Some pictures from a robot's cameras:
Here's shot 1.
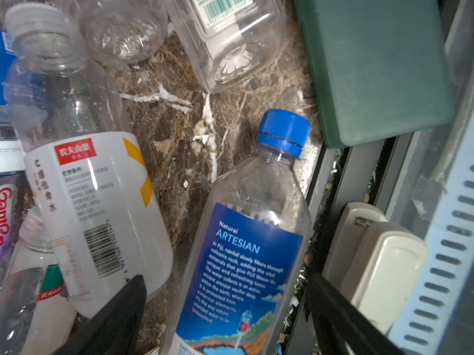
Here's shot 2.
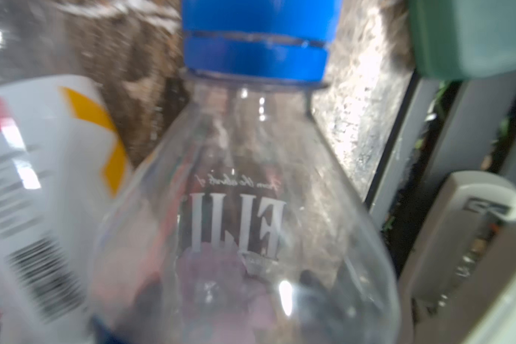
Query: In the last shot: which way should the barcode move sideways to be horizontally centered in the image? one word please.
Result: right
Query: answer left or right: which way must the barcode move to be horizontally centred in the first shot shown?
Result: right
